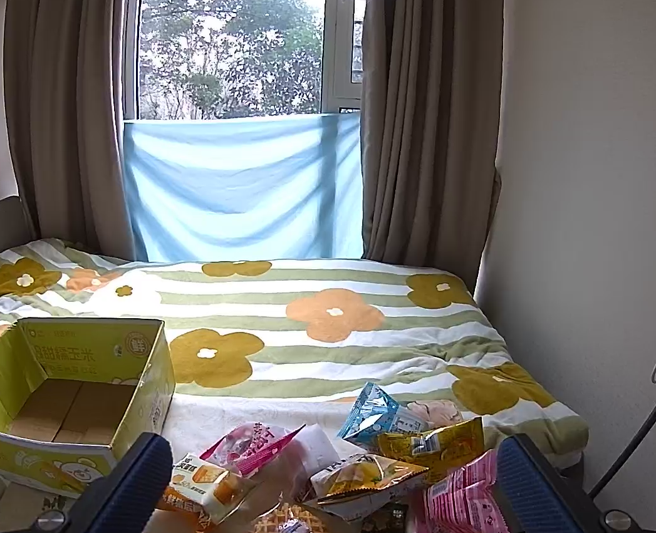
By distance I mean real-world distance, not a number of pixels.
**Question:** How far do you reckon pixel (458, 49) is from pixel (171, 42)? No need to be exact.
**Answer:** They're about 121 cm apart.

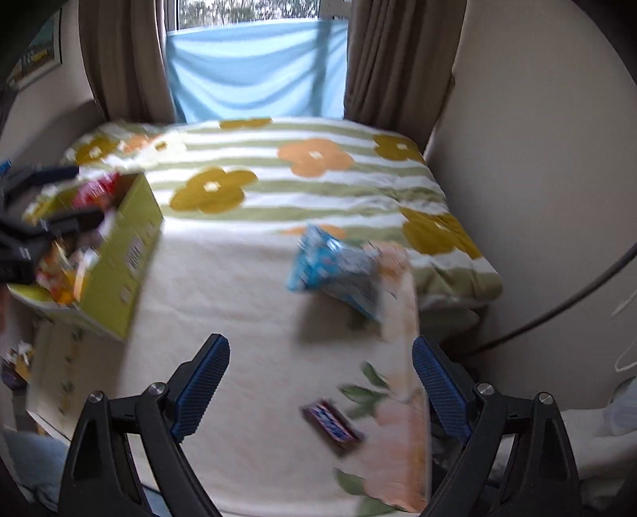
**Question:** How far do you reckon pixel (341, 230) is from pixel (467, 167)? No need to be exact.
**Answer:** They're about 70 cm apart.

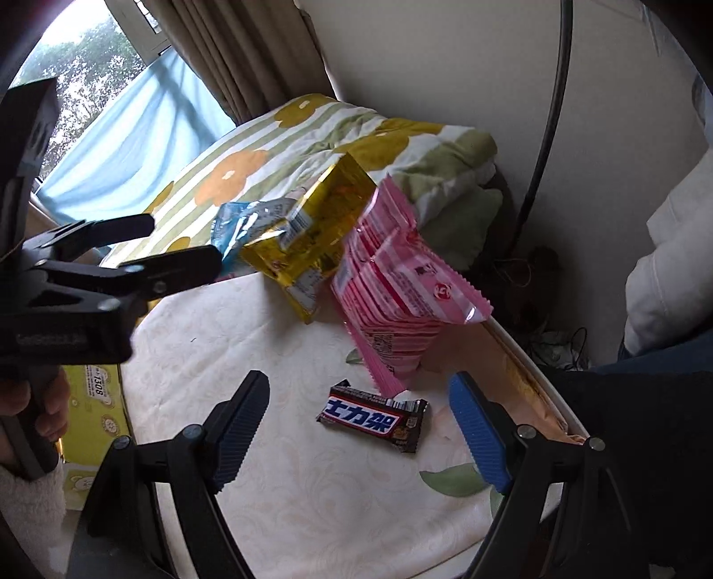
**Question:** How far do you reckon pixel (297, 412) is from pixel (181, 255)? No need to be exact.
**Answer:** They're about 16 cm apart.

